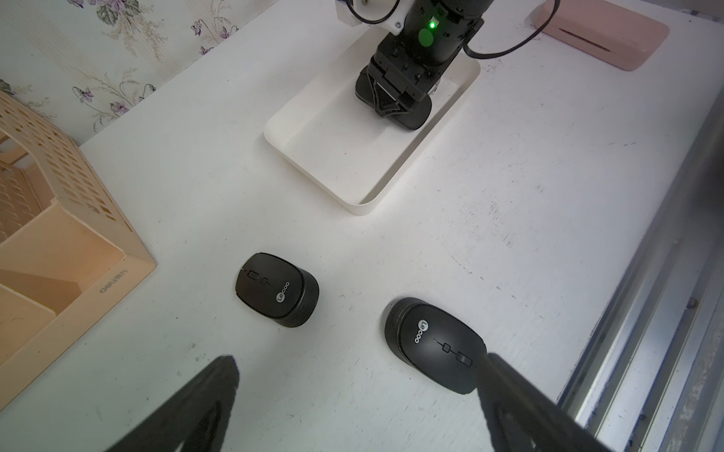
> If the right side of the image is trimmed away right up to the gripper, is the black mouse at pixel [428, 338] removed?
yes
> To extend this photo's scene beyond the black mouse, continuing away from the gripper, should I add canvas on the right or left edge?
right
